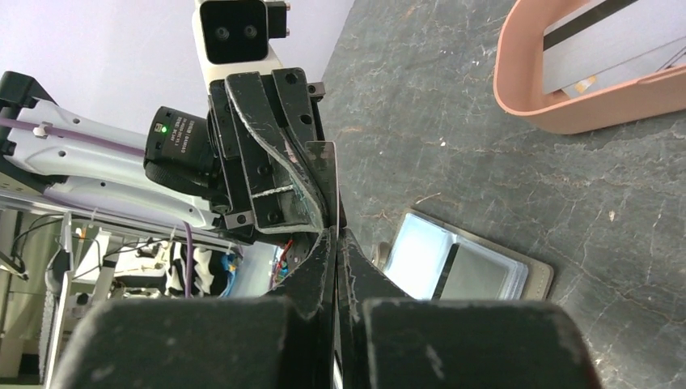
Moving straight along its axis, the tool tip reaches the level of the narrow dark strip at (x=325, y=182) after 3.0 centimeters.
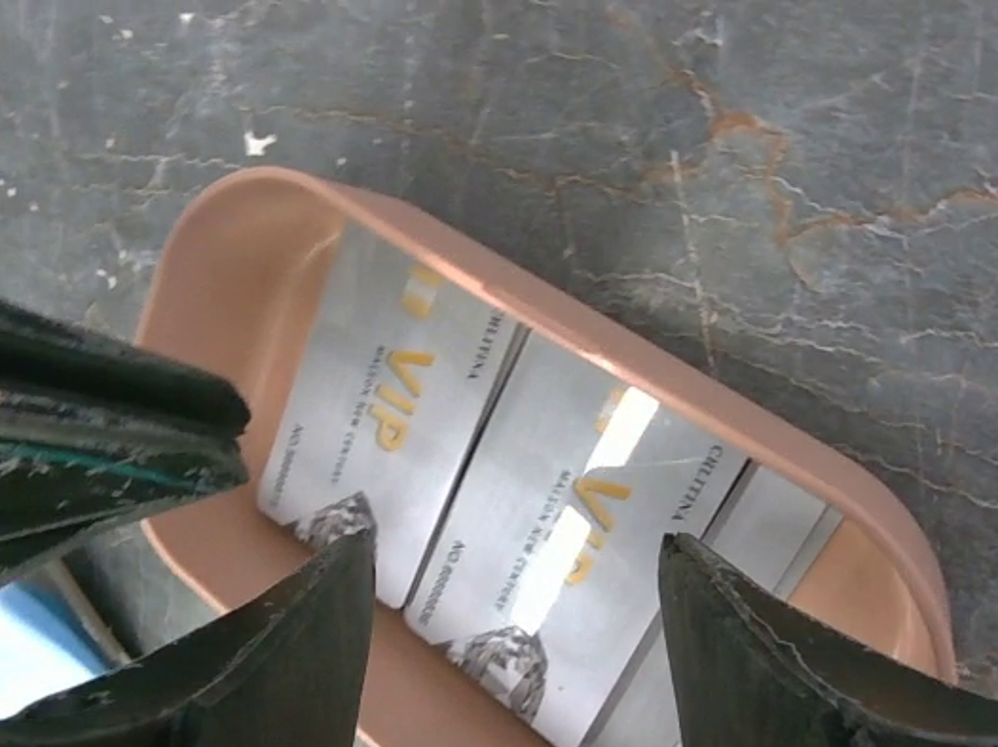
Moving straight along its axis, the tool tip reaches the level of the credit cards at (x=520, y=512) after 2.8 centimeters.
